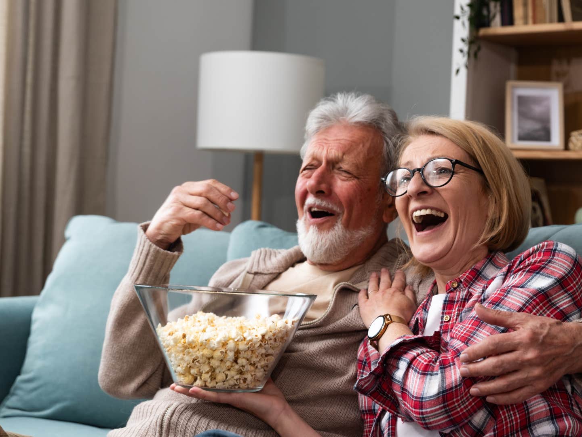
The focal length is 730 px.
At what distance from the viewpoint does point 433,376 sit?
1.02m

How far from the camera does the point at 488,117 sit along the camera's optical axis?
2647 mm

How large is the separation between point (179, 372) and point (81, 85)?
197 centimetres

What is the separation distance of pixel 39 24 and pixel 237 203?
130 cm

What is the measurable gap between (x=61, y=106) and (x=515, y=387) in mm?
2288

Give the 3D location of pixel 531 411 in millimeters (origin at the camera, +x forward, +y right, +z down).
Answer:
(1007, 338, 272)

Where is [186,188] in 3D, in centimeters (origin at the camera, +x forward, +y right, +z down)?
(147, -21, -6)

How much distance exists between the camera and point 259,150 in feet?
9.11

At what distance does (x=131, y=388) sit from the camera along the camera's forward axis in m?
1.50

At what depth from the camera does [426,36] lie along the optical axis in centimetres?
315

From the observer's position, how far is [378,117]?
1554 mm

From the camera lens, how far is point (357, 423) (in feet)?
4.43

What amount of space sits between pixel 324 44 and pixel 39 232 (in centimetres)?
157

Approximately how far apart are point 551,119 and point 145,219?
5.86ft

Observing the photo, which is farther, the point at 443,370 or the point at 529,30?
the point at 529,30

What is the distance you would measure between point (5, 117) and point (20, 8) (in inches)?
15.8

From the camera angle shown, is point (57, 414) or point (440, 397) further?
point (57, 414)

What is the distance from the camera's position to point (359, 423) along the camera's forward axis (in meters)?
1.35

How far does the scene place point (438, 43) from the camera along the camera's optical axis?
311 centimetres

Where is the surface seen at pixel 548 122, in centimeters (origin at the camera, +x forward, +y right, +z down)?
(260, 94, -35)

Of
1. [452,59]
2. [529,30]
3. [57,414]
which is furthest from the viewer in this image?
[452,59]

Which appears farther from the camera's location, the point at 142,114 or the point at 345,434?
the point at 142,114

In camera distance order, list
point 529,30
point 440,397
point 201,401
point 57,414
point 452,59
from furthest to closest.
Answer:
point 452,59
point 529,30
point 57,414
point 201,401
point 440,397
